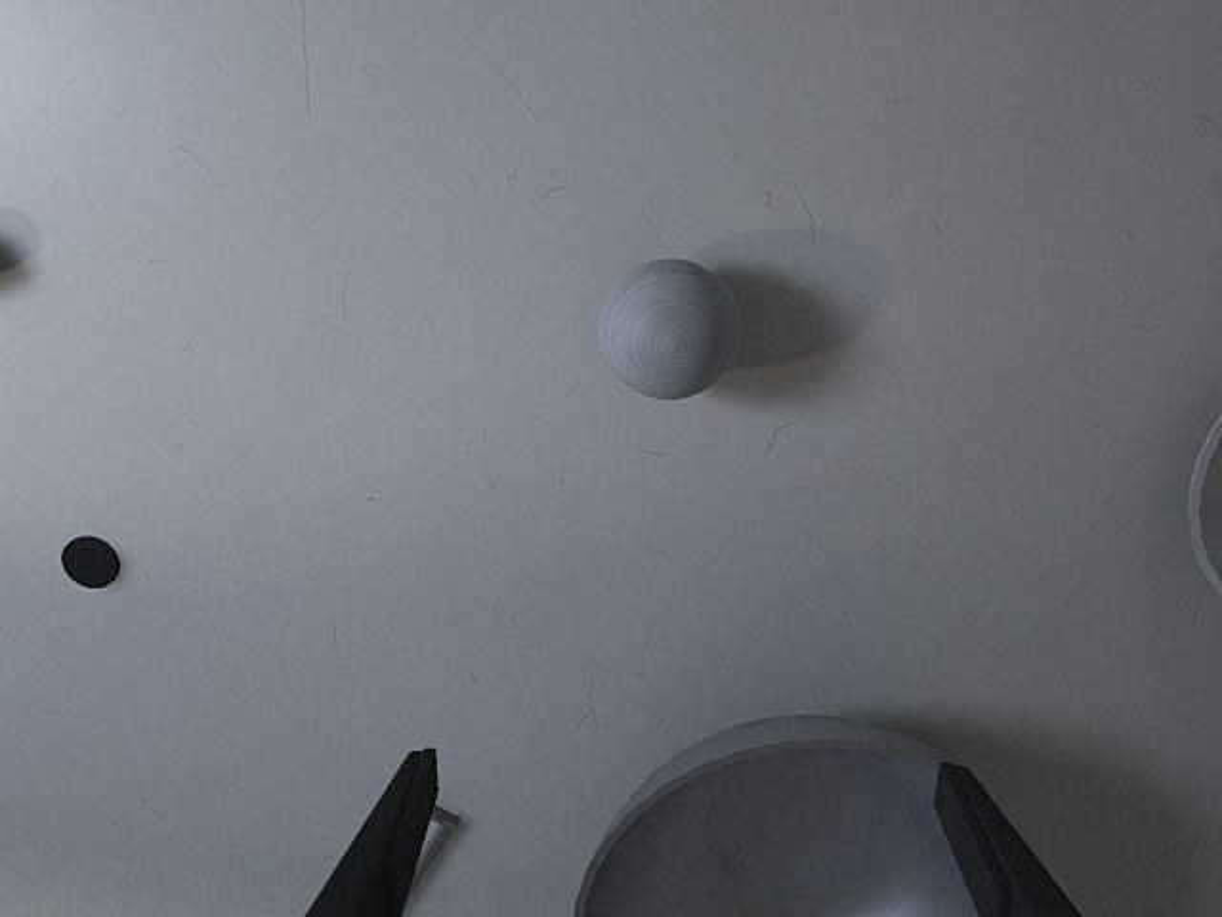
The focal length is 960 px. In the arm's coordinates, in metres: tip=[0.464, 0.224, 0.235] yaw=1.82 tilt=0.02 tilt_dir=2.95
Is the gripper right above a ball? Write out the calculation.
Ball: pixel (669, 329)
Going straight down, the gripper lands at: (660, 472)
Offset right in the picture ≈ 0.000 m
Offset up in the picture ≈ 0.055 m
Picture right, in the arm's axes = (cos(yaw), sin(yaw)) = (cos(1.82), sin(1.82)) = (-0.247, 0.969)
Picture up, in the arm's axes = (-sin(yaw), cos(yaw)) = (-0.969, -0.247)
Move = offset right × picture right + offset up × picture up = 0.000 × (-0.247, 0.969) + 0.055 × (-0.969, -0.247) = (-0.053, -0.014) m
Goal = tip + move = (0.464, 0.224) + (-0.053, -0.014) = (0.411, 0.210) m
Length of the move = √((-0.053)² + (-0.014)²) = 0.055 m
Lined up (within 0.02 m)? 0.055 ≥ 0.02, so no
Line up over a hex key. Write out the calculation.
Hex key: pixel (436, 841)
Going straight down, the gripper lands at: (660, 472)
Offset right in the picture ≈ -0.079 m
Offset up in the picture ≈ -0.145 m
Picture right, in the arm's axes = (cos(yaw), sin(yaw)) = (cos(1.82), sin(1.82)) = (-0.247, 0.969)
Picture up, in the arm's axes = (-sin(yaw), cos(yaw)) = (-0.969, -0.247)
Move = offset right × picture right + offset up × picture up = -0.079 × (-0.247, 0.969) + (-0.145) × (-0.969, -0.247) = (0.160, -0.041) m
Goal = tip + move = (0.464, 0.224) + (0.160, -0.041) = (0.624, 0.183) m
Length of the move = √(0.160² + (-0.041)²) = 0.165 m
Lined up to begin with (within 0.02 m)? 0.165 ≥ 0.02, so no
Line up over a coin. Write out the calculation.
Coin: pixel (90, 562)
Going straight down, the gripper lands at: (660, 472)
Offset right in the picture ≈ -0.190 m
Offset up in the picture ≈ -0.034 m
Picture right, in the arm's axes = (cos(yaw), sin(yaw)) = (cos(1.82), sin(1.82)) = (-0.247, 0.969)
Picture up, in the arm's axes = (-sin(yaw), cos(yaw)) = (-0.969, -0.247)
Move = offset right × picture right + offset up × picture up = -0.190 × (-0.247, 0.969) + (-0.034) × (-0.969, -0.247) = (0.080, -0.176) m
Goal = tip + move = (0.464, 0.224) + (0.080, -0.176) = (0.544, 0.048) m
Length of the move = √(0.080² + (-0.176)²) = 0.193 m
Lined up to begin with (within 0.02 m)? 0.193 ≥ 0.02, so no
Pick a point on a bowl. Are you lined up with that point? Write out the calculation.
Bowl: pixel (785, 830)
Going straight down, the gripper lands at: (660, 472)
Offset right in the picture ≈ 0.049 m
Offset up in the picture ≈ -0.137 m
Picture right, in the arm's axes = (cos(yaw), sin(yaw)) = (cos(1.82), sin(1.82)) = (-0.247, 0.969)
Picture up, in the arm's axes = (-sin(yaw), cos(yaw)) = (-0.969, -0.247)
Move = offset right × picture right + offset up × picture up = 0.049 × (-0.247, 0.969) + (-0.137) × (-0.969, -0.247) = (0.121, 0.081) m
Goal = tip + move = (0.464, 0.224) + (0.121, 0.081) = (0.585, 0.305) m
Length of the move = √(0.121² + 0.081²) = 0.146 m
Lined up (within 0.02 m)? 0.146 ≥ 0.02, so no
